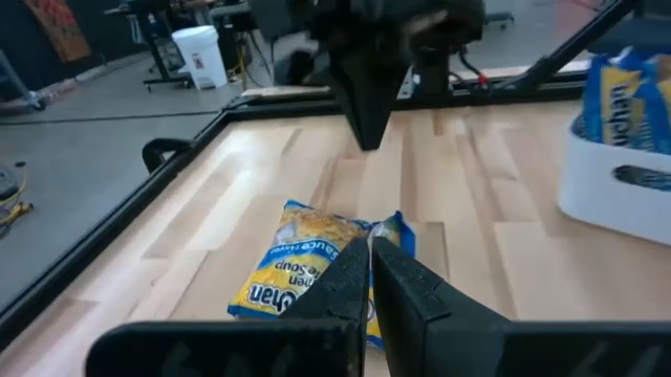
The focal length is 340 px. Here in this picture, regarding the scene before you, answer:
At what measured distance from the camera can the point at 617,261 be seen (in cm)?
26.4

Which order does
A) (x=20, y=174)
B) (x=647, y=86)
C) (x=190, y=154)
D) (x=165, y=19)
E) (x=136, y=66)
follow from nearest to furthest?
(x=647, y=86) < (x=190, y=154) < (x=20, y=174) < (x=165, y=19) < (x=136, y=66)

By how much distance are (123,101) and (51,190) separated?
1940mm

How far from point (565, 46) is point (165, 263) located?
0.584 meters

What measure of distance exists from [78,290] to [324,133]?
1.174ft

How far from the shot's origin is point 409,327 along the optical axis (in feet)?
0.217

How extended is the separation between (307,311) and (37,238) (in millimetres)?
2526

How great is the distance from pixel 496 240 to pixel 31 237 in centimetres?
250.9

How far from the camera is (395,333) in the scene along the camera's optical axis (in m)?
0.075

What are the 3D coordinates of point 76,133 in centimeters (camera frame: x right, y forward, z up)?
(-253.4, 324.4, 56.4)

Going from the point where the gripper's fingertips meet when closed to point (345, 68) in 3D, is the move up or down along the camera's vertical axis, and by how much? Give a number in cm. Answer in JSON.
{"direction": "up", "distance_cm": 11.4}

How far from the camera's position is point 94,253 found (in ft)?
1.174

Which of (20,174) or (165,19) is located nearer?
(20,174)

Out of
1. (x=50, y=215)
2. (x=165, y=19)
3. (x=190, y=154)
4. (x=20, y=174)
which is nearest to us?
(x=190, y=154)

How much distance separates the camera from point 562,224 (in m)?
0.303

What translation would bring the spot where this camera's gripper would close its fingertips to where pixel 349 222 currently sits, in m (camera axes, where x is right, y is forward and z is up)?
(0.000, 0.197, -0.009)

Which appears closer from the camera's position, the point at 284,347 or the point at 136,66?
the point at 284,347

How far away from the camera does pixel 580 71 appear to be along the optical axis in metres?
0.538

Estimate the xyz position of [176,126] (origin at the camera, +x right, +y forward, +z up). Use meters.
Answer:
(-1.453, 3.036, 0.590)

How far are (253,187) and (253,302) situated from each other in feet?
0.669

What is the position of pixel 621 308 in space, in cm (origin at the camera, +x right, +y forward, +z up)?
(19.5, 23.2, -8.1)

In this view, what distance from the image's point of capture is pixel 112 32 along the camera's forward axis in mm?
4948

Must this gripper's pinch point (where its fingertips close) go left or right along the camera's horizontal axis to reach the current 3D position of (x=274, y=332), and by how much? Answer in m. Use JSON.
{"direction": "left", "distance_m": 0.017}

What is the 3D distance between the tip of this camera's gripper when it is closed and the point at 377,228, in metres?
0.184

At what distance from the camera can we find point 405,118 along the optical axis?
52.8cm

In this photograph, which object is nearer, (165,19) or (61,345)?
(61,345)

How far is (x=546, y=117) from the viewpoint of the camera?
0.470m
